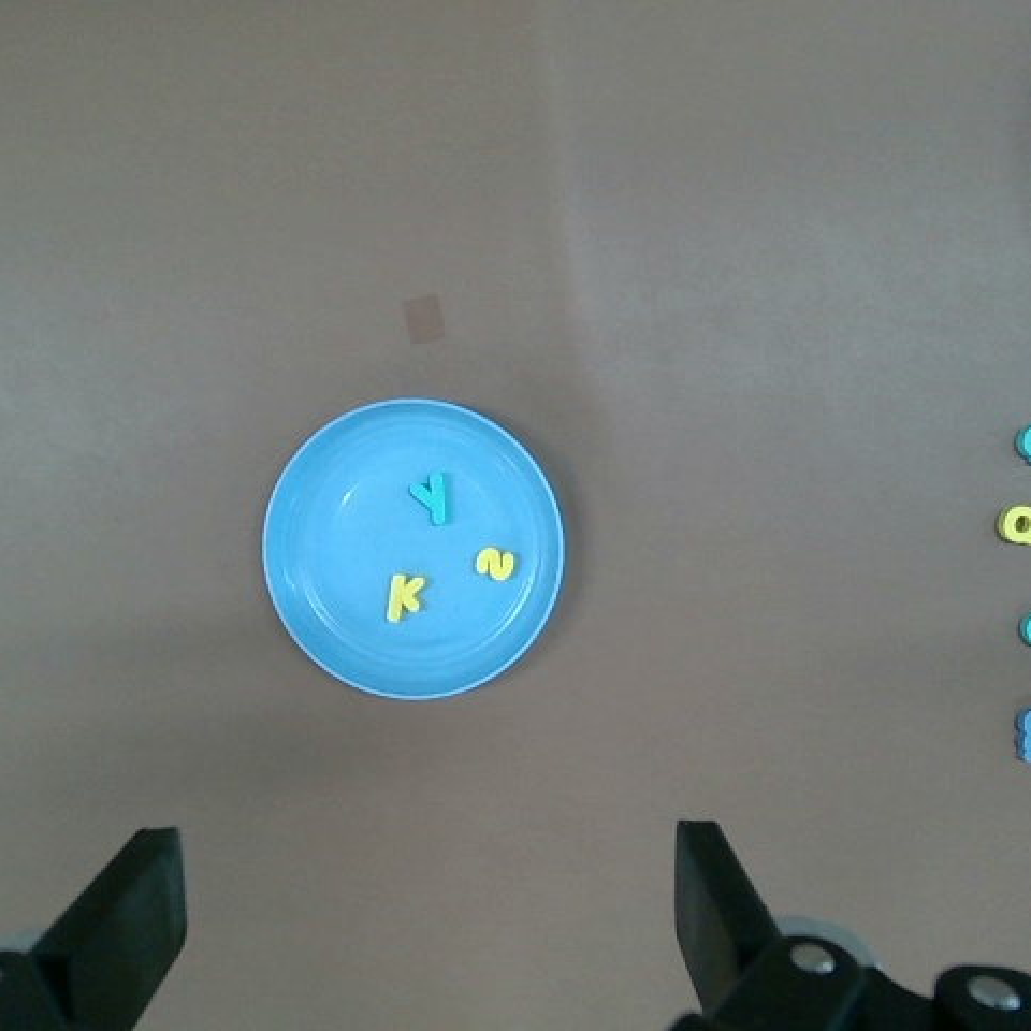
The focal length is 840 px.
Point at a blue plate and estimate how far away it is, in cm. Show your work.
Pixel: (404, 488)
Edges: (263, 549), (563, 549)
Apparent span = 563 − 263 = 300 px
Actual span ≈ 19.8 cm
Distance = focal length × actual span ÷ apparent span = 840 × 19.8 ÷ 300 = 55.4 cm
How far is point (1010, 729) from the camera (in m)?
0.56
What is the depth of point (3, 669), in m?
0.59
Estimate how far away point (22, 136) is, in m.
0.55
